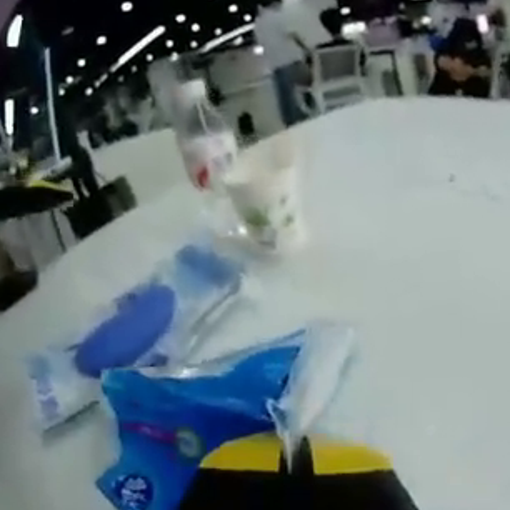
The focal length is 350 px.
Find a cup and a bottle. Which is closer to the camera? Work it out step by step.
Cup: pixel (262, 185), depth ≈ 28.6 cm
Bottle: pixel (207, 140), depth ≈ 32.6 cm
Depths: 28.6 < 32.6
Closer to the camera: cup
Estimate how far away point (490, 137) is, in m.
0.483
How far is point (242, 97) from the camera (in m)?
4.176
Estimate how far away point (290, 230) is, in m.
0.318
